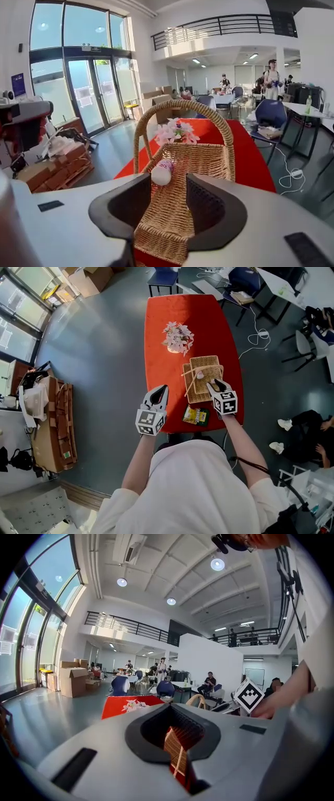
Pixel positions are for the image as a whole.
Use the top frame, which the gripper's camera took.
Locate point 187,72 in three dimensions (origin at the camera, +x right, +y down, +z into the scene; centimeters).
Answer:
(158.3, -469.0, 710.7)

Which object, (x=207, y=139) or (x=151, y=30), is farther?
(x=151, y=30)

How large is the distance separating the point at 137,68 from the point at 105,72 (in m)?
1.25

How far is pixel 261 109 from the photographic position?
3.685 ft

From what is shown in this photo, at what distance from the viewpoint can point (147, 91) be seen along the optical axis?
10.776 ft

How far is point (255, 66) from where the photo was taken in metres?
4.82

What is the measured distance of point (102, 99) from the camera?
290.8 cm

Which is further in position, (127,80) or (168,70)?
(168,70)

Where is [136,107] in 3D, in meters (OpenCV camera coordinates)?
(-1.064, -0.902, 3.492)

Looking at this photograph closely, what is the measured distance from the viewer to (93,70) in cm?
243.7

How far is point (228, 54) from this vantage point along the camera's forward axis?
3.54 metres

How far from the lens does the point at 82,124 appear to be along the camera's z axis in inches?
99.46

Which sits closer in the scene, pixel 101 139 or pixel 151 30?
pixel 101 139

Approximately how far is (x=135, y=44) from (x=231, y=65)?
237.43 inches

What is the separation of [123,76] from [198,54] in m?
3.32

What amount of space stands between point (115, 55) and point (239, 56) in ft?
18.55

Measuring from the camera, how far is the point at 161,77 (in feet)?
15.74
